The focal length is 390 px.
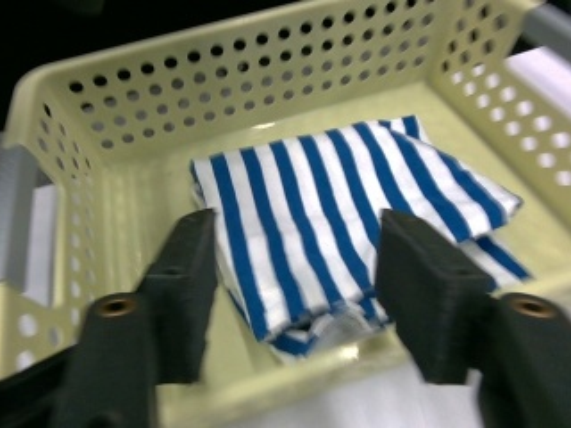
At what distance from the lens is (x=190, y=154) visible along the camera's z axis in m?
0.28

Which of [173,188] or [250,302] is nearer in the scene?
[250,302]

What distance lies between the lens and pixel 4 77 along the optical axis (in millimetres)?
1061

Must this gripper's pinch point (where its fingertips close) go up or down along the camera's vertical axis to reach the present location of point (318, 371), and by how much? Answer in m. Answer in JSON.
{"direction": "down", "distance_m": 0.038}

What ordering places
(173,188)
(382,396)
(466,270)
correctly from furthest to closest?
(173,188), (382,396), (466,270)

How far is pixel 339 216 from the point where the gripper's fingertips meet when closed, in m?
0.11

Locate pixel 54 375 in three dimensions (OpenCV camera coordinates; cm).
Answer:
(-4.0, 2.8, 6.3)

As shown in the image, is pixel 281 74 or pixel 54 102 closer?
pixel 54 102

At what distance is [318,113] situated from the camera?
0.30 m

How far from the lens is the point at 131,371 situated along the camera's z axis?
0.05m

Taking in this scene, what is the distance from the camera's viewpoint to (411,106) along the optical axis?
302 mm

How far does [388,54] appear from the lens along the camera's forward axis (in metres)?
0.29

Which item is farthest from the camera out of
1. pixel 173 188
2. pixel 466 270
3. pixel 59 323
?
pixel 173 188

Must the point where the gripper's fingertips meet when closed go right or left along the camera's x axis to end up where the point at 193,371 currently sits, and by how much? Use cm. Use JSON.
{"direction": "left", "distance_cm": 2.1}

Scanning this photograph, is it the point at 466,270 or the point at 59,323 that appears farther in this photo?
the point at 59,323

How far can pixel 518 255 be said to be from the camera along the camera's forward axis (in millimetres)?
221

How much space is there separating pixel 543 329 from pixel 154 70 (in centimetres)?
23.9

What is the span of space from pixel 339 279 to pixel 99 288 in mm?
134

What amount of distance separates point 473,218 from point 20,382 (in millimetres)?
193

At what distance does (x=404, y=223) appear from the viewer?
97 millimetres

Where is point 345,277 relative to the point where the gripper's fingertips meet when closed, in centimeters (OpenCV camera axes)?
(2.6, 2.2, 7.7)

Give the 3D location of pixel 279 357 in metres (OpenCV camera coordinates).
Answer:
(-0.003, 0.072, 0.193)

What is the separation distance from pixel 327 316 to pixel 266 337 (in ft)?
0.10

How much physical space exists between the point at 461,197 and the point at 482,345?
0.490 ft

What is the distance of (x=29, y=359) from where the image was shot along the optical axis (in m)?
0.14

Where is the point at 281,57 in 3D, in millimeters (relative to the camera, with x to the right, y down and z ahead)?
(-3, -108, 269)

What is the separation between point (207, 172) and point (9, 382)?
18.4 centimetres
